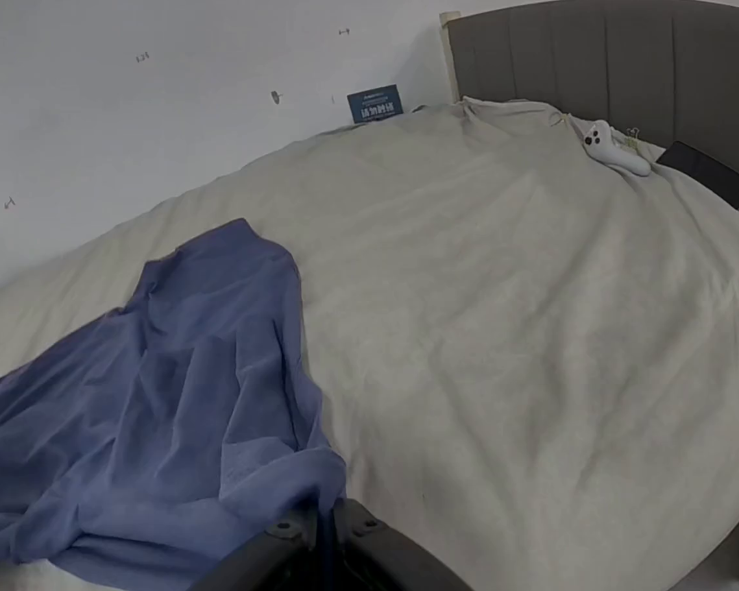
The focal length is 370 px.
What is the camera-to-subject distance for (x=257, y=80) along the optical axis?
1004mm

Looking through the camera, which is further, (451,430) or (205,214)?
(205,214)

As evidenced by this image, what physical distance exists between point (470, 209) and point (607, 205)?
178 mm

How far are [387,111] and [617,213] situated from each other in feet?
3.243

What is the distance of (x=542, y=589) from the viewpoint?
12.6 centimetres

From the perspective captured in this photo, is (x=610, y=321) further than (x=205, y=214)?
No

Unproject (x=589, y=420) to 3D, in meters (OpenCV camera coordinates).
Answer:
(0.139, 0.072, 0.196)

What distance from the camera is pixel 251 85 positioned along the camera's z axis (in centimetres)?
100.5

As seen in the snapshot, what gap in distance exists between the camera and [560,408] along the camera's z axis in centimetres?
20.9

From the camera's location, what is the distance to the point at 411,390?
24.7 centimetres

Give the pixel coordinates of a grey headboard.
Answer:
[651,66]

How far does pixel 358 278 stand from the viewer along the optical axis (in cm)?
37.1

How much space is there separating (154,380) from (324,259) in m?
0.225

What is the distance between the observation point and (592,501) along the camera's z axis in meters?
0.156

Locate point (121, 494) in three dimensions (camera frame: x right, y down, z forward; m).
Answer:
(-0.164, 0.128, 0.182)

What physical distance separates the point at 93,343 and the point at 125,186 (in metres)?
0.894

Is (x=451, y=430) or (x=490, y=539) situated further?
(x=451, y=430)

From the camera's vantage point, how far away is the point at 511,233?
15.34 inches
